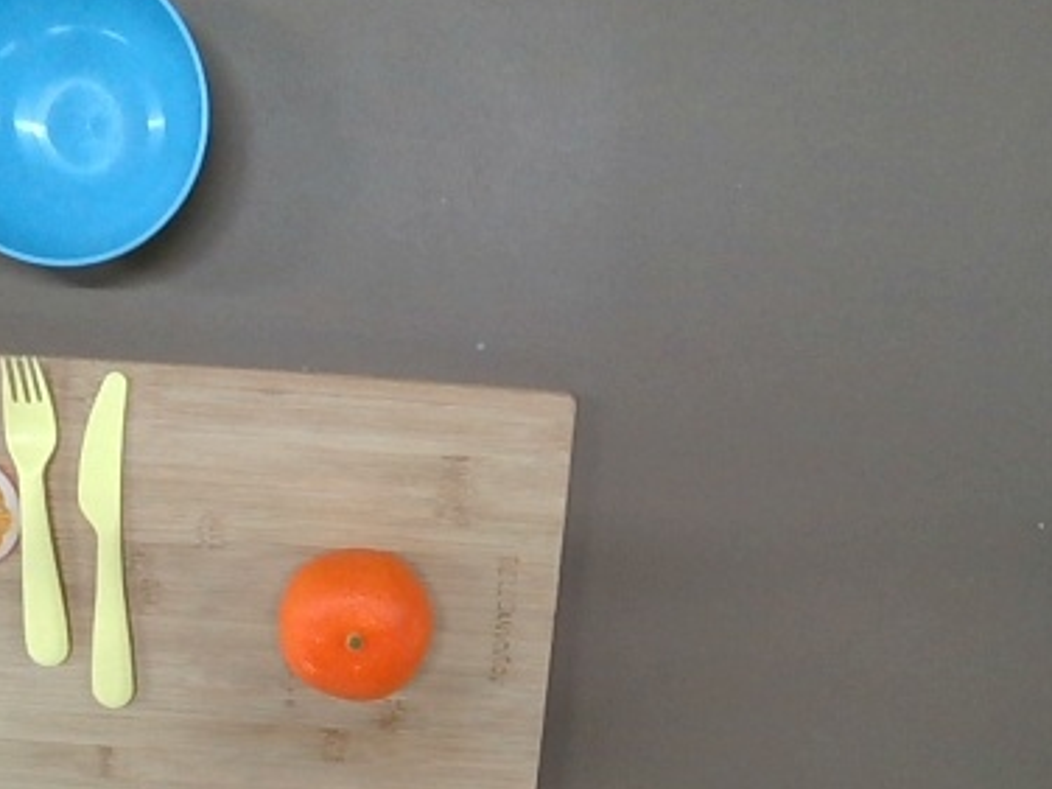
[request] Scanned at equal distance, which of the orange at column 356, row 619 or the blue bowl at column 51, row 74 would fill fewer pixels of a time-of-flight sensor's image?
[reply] The orange.
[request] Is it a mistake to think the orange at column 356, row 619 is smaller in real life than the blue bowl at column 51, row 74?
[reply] No.
